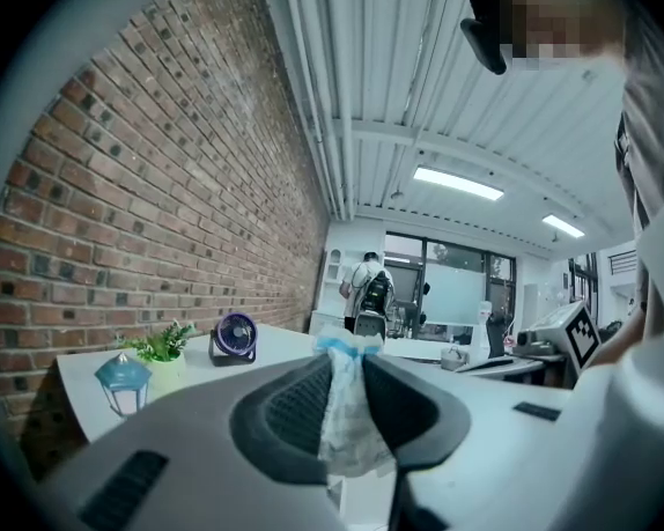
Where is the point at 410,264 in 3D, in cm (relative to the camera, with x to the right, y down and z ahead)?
(155.0, -3.1, 327.1)

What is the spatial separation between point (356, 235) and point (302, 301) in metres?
1.62

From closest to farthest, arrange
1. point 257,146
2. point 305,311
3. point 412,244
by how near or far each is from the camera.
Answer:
point 257,146 → point 305,311 → point 412,244

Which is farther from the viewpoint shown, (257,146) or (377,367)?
(257,146)

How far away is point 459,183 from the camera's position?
1.56 metres

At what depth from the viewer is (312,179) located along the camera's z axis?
196.7cm

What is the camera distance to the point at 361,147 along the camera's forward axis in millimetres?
1931

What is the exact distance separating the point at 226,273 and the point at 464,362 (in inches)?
123.19

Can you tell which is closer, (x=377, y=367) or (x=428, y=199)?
(x=377, y=367)

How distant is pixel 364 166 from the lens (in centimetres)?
223.5

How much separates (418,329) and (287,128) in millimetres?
3605

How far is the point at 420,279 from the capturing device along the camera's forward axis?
126.79 inches

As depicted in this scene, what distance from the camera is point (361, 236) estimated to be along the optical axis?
3.20 metres

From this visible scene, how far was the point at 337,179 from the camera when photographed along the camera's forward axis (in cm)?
207.0

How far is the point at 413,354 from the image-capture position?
2845mm

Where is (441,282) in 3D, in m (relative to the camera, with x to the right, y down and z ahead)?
(2.243, 0.346, 3.190)

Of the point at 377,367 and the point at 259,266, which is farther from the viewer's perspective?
the point at 259,266

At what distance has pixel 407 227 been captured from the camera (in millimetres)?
3246

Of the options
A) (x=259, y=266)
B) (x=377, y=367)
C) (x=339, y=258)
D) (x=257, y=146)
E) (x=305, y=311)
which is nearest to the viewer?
(x=377, y=367)

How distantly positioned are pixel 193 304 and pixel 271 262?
73.6cm

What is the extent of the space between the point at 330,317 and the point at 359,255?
3.917 ft

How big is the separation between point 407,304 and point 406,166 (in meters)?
2.43

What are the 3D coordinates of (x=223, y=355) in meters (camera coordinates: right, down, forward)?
(-0.406, 0.330, 0.549)
